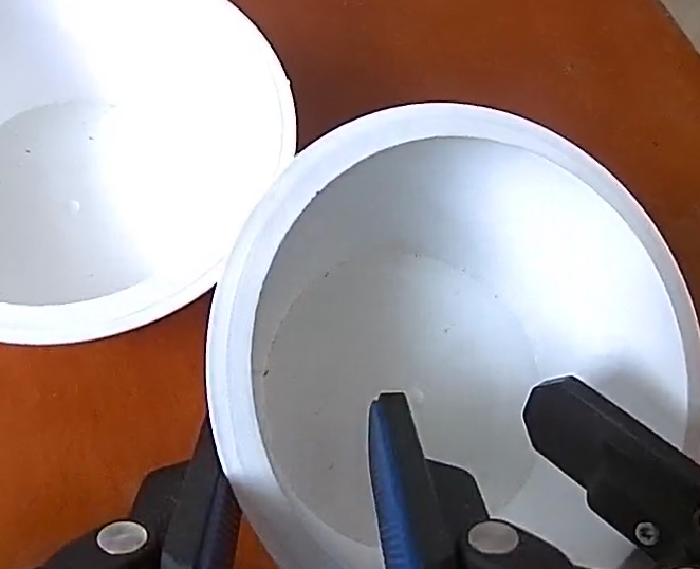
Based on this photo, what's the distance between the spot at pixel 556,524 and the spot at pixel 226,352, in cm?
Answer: 8.6
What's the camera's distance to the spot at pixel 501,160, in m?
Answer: 0.139
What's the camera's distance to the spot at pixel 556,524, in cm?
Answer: 13.5
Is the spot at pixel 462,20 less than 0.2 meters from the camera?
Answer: No
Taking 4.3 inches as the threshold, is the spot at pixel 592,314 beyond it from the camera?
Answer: Yes
